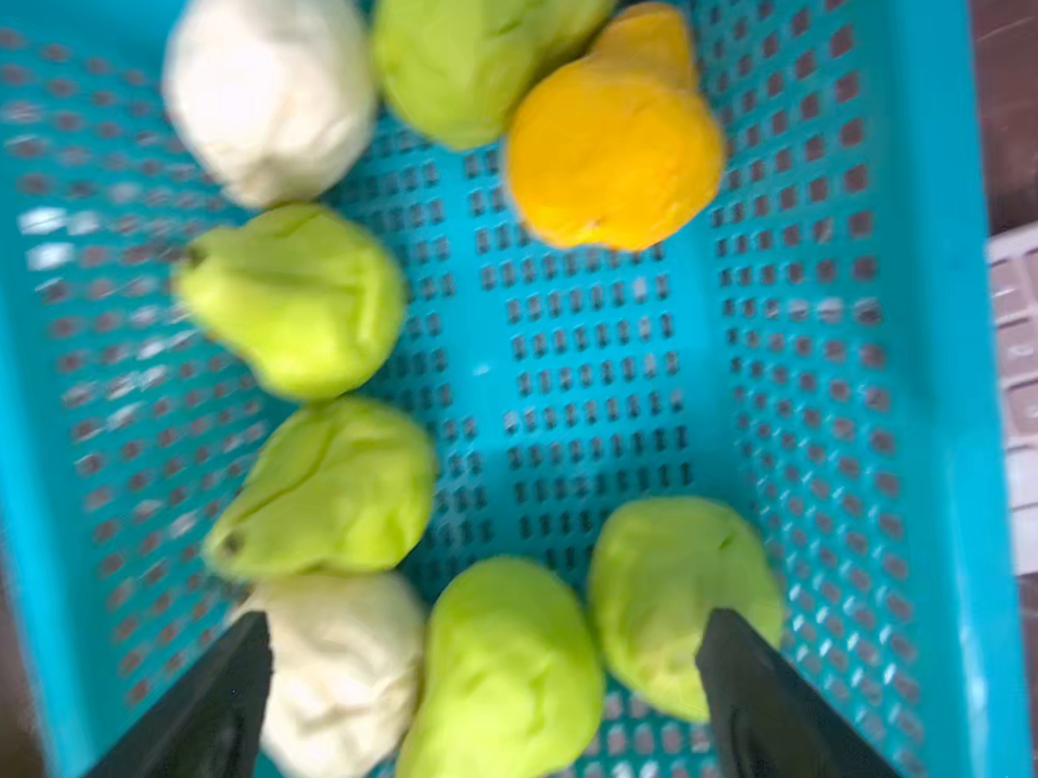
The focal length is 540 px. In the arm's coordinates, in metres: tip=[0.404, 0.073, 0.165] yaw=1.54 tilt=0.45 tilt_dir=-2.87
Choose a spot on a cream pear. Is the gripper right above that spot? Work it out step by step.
Cream pear: pixel (338, 671)
Going straight down, the gripper lands at: (536, 442)
Error right in the image ≈ -0.068 m
Error up in the image ≈ -0.068 m
Image right, in the arm's axes = (cos(yaw), sin(yaw)) = (cos(1.54), sin(1.54)) = (0.031, 1.000)
Image up, in the arm's axes = (-sin(yaw), cos(yaw)) = (-1.000, 0.031)
Move = error right × image right + error up × image up = -0.068 × (0.031, 1.000) + (-0.068) × (-1.000, 0.031) = (0.066, -0.070) m
Target = tip + move = (0.404, 0.073) + (0.066, -0.070) = (0.470, 0.003) m
Length of the move = √(0.066² + (-0.070)²) = 0.096 m
Lined up (within 0.02 m)? 0.096 ≥ 0.02, so no
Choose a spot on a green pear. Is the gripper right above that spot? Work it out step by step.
Green pear: pixel (497, 687)
Going straight down, the gripper lands at: (536, 442)
Error right in the image ≈ -0.009 m
Error up in the image ≈ -0.064 m
Image right, in the arm's axes = (cos(yaw), sin(yaw)) = (cos(1.54), sin(1.54)) = (0.031, 1.000)
Image up, in the arm's axes = (-sin(yaw), cos(yaw)) = (-1.000, 0.031)
Move = error right × image right + error up × image up = -0.009 × (0.031, 1.000) + (-0.064) × (-1.000, 0.031) = (0.064, -0.011) m
Target = tip + move = (0.404, 0.073) + (0.064, -0.011) = (0.468, 0.062) m
Length of the move = √(0.064² + (-0.011)²) = 0.065 m
Lined up (within 0.02 m)? 0.065 ≥ 0.02, so no
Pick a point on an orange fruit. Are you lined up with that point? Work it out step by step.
Orange fruit: pixel (612, 143)
Going straight down, the gripper lands at: (536, 442)
Error right in the image ≈ 0.027 m
Error up in the image ≈ 0.102 m
Image right, in the arm's axes = (cos(yaw), sin(yaw)) = (cos(1.54), sin(1.54)) = (0.031, 1.000)
Image up, in the arm's axes = (-sin(yaw), cos(yaw)) = (-1.000, 0.031)
Move = error right × image right + error up × image up = 0.027 × (0.031, 1.000) + 0.102 × (-1.000, 0.031) = (-0.101, 0.030) m
Target = tip + move = (0.404, 0.073) + (-0.101, 0.030) = (0.303, 0.103) m
Length of the move = √((-0.101)² + 0.030²) = 0.105 m
Lined up (within 0.02 m)? 0.105 ≥ 0.02, so no
